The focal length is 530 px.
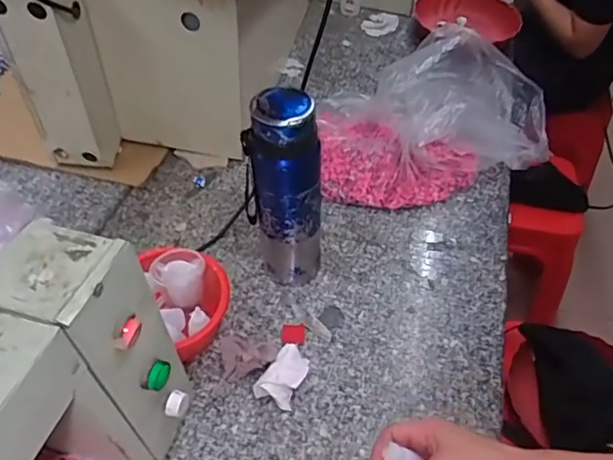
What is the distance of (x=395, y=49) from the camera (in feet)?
3.86

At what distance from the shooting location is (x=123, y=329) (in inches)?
17.34

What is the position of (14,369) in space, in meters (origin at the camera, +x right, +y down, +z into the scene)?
(-0.181, 0.088, 0.349)

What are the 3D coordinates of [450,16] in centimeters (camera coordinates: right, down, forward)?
(34.8, -51.3, 126.2)

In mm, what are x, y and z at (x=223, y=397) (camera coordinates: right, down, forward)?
(-97, 201, 635)

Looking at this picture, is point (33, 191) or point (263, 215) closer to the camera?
point (263, 215)

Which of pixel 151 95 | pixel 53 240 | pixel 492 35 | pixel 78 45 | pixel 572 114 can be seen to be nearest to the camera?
pixel 53 240

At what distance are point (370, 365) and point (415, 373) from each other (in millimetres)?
58

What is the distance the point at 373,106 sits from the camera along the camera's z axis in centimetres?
98.8

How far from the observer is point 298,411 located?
621 mm

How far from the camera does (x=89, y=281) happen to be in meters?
0.40

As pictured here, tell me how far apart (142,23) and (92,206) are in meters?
0.28

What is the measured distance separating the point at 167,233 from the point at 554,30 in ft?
3.38

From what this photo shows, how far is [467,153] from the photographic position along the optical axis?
86.7 cm

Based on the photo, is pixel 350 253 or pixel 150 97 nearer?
pixel 350 253

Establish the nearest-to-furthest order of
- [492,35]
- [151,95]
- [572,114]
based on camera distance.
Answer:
[151,95]
[492,35]
[572,114]

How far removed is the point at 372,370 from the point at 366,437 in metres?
0.09

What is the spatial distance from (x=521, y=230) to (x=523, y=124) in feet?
0.94

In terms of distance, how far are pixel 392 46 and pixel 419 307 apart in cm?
69.6

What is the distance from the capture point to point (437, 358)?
0.66 meters

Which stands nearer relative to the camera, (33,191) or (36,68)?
(36,68)

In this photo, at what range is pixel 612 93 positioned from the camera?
1460 millimetres

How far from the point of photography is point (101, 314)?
408 mm
